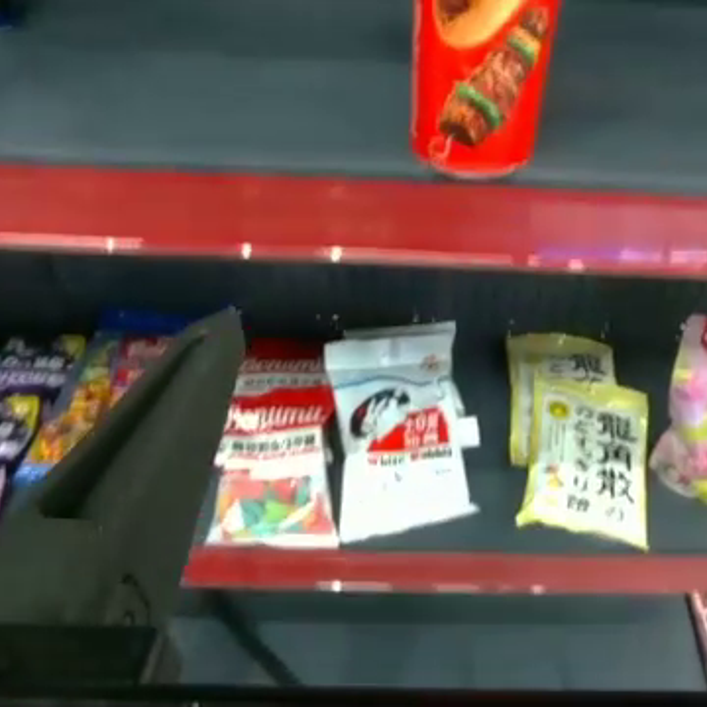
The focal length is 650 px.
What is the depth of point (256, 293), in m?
0.77
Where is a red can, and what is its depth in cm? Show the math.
Location: (480, 79)
Endpoints: (411, 89), (544, 89)
Span in pixels = 544 - 411 = 133 px
Physical span ~ 6.3 cm
Distance = focal length * physical span / span in pixels = 650 * 6.3 / 133 = 30.8 cm
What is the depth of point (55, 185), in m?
0.32
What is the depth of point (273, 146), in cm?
33.2
